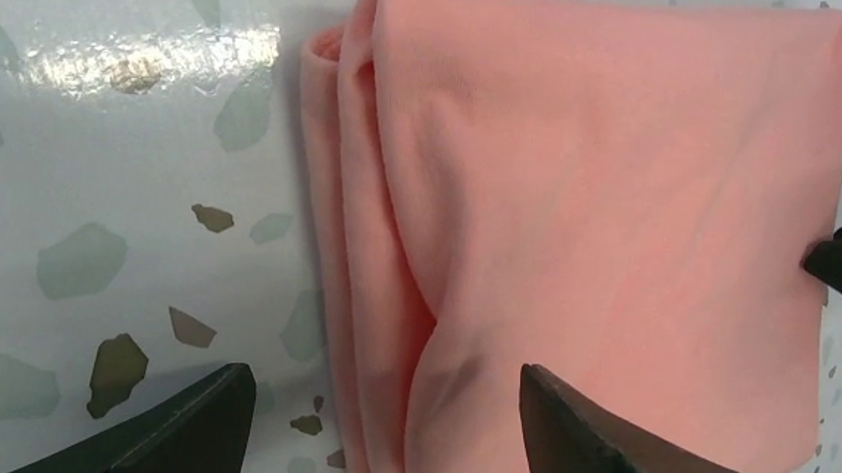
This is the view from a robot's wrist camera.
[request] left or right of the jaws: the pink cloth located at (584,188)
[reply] right
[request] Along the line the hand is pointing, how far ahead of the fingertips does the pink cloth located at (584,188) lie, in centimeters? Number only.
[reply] 4.7
